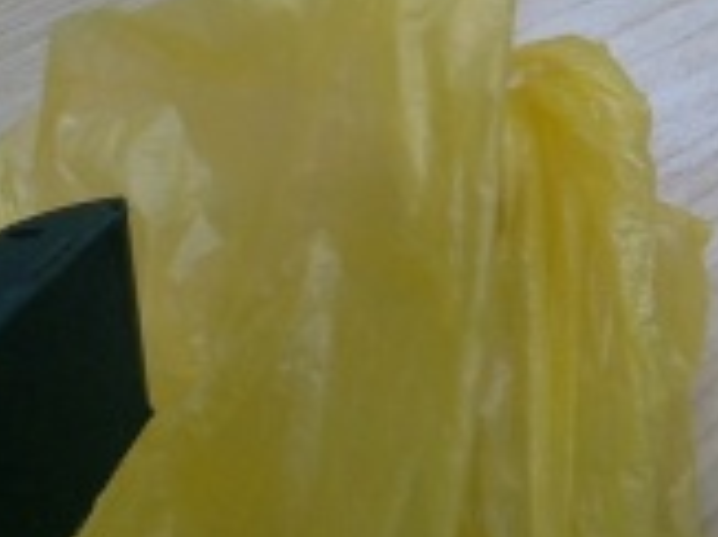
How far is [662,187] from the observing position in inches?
5.95

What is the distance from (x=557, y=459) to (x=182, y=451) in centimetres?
4.0

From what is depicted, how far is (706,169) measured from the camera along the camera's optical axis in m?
0.153

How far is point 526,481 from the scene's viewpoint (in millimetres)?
100

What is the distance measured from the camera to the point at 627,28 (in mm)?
166

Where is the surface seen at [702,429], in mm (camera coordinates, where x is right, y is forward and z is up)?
(49, 133, -23)

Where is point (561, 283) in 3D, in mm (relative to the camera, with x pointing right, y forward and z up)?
(23, 107, -2)

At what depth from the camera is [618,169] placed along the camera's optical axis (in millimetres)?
119

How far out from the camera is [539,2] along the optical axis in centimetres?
16.9

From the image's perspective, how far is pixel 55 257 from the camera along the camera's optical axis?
8.2 cm

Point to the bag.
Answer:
[389,327]

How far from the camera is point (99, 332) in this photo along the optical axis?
8.9 cm
